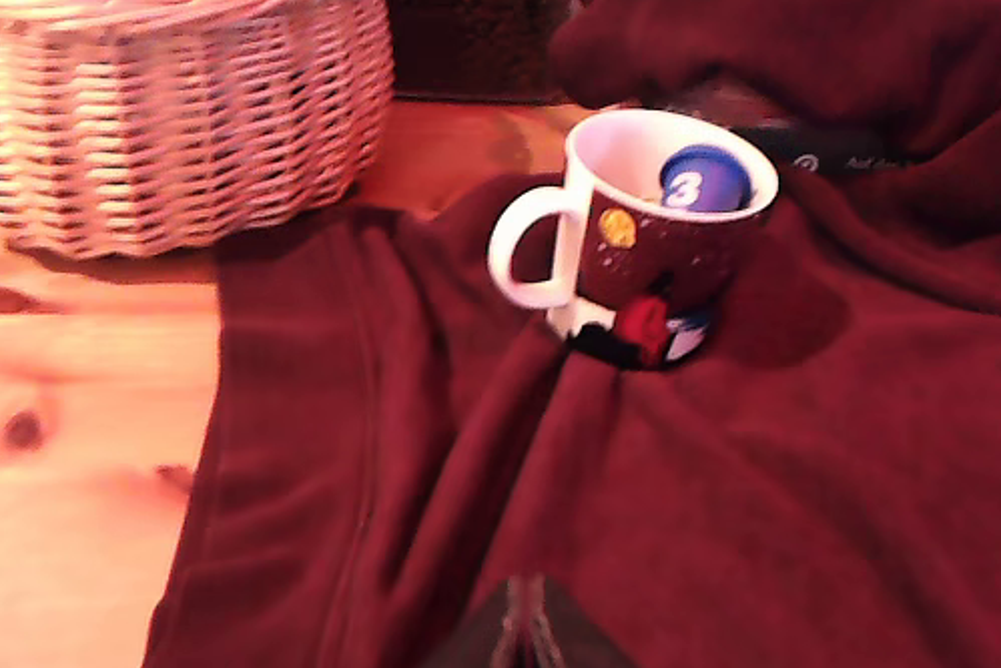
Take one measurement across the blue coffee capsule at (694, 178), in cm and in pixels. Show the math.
True size ≈ 3.7 cm
Edge pixels: (660, 178), (749, 178)
Size in the image = 749 - 660 = 89 px
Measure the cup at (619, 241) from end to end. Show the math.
True size ≈ 10.5 cm
Edge pixels: (569, 340), (685, 115)
Size in the image = sqrt((685 - 569)^2 + (340 - 115)^2) = 253 px
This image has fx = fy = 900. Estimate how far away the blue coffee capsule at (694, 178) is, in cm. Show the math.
Distance = focal length * true size / size in the image = 900 * 3.7 / 89 = 37.4 cm
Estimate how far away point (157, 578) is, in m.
0.287
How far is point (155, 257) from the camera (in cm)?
42.7
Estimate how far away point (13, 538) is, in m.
0.297
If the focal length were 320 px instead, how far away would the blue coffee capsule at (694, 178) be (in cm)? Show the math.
Distance = focal length * true size / size in the image = 320 * 3.7 / 89 = 13.3 cm
